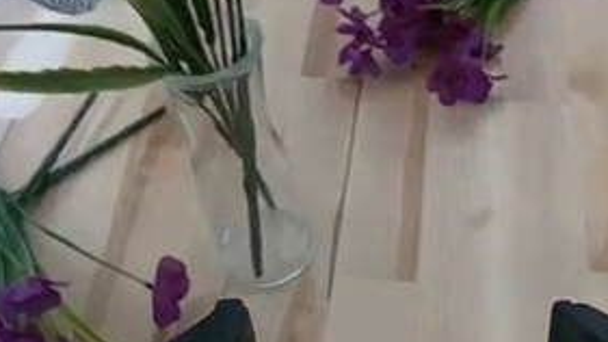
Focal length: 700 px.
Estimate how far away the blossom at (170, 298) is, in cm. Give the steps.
Actual size: about 3.4 cm
Edges: (170, 258), (170, 323)
Size in pixels = 323 - 258 = 65 px
Depth = focal length * actual size / size in pixels = 700 * 3.4 / 65 = 36.6 cm
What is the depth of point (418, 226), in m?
0.386
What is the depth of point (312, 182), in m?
0.411
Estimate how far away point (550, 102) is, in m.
0.434
